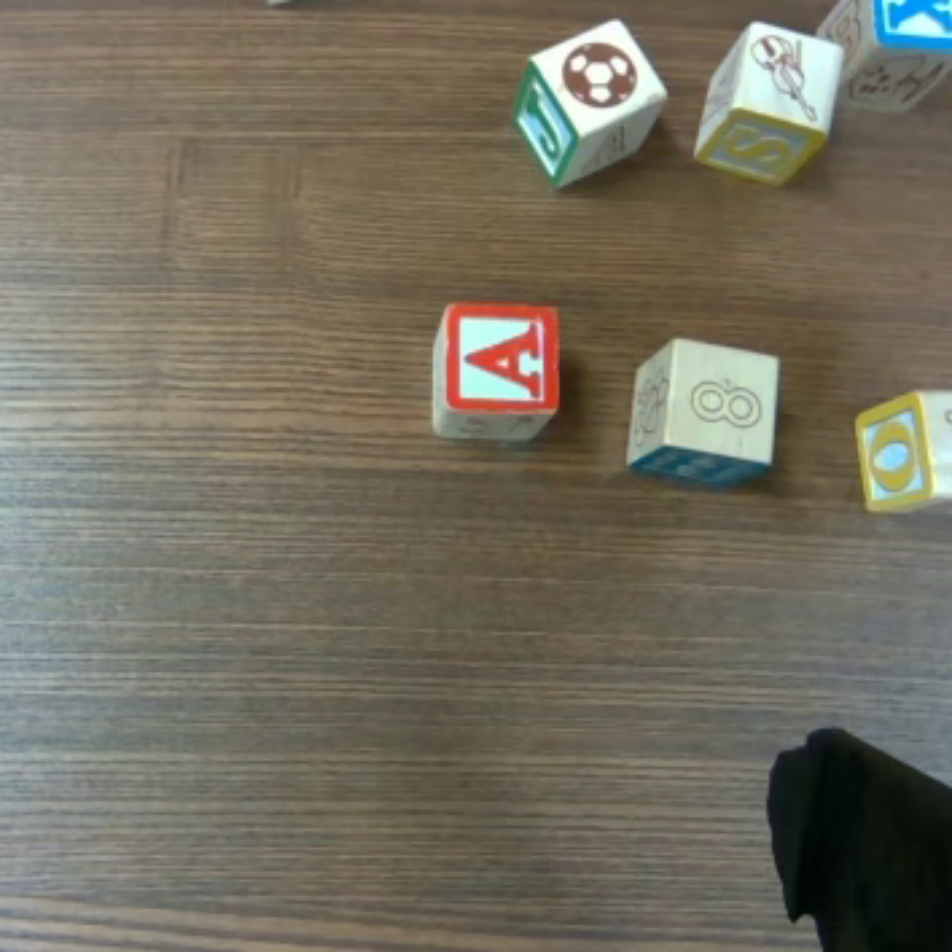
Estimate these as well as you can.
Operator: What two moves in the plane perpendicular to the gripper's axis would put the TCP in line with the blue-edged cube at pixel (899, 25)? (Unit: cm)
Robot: Aligning the claw with the blue-edged cube at pixel (899, 25) in gripper coordinates takes 15.4 cm right and 7.8 cm up.
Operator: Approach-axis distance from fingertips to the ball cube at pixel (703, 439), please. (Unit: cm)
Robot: Something like 13.5 cm.
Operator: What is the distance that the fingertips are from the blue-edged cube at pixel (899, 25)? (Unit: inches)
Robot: It measures 10.9 in.
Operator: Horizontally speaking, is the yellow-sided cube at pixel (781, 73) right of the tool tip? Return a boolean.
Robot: True
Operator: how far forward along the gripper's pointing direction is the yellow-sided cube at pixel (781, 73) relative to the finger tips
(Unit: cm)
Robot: Close to 20.4 cm.
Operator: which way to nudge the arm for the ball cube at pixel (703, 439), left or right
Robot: It's right for the ball cube at pixel (703, 439).
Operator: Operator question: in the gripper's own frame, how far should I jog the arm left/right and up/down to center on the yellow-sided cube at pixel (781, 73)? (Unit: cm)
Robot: Move the gripper 11.6 cm right and 6.5 cm up.
